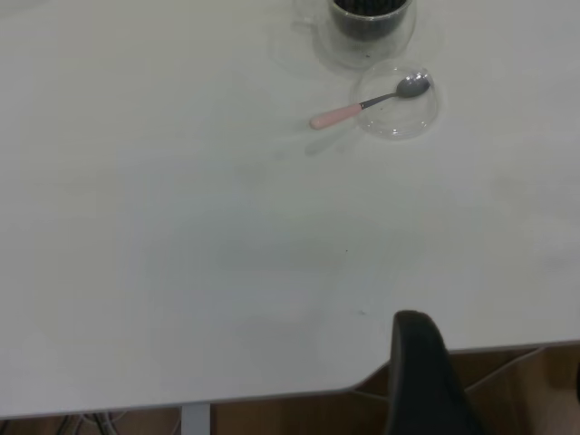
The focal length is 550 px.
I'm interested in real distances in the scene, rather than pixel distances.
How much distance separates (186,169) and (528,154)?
0.328 meters

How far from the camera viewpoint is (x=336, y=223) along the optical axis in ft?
1.671

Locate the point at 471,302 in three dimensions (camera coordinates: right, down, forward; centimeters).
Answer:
(14.9, 6.7, 47.5)

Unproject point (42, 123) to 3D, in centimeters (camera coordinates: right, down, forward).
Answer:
(-25.7, -10.2, 56.7)

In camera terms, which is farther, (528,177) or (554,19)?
(554,19)

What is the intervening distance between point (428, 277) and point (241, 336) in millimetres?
169

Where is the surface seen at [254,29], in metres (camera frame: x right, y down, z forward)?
(-0.046, -0.213, 0.611)

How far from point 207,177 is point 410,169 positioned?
194 millimetres

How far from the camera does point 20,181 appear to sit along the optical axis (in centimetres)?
54.0

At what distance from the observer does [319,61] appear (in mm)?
589

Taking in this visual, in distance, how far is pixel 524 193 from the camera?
1.692 ft

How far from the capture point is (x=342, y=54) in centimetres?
58.2

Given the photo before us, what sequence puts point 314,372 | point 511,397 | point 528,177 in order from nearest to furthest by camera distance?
point 314,372 < point 528,177 < point 511,397

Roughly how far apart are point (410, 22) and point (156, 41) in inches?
10.81

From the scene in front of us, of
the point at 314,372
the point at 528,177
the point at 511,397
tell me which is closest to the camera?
the point at 314,372

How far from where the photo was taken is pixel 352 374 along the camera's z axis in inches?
17.86

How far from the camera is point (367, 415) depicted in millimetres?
1091

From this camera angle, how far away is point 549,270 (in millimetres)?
484

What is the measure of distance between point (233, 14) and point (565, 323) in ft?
1.505

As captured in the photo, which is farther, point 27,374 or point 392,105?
point 392,105

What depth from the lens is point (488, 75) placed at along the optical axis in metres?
0.574

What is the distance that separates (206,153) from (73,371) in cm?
22.9
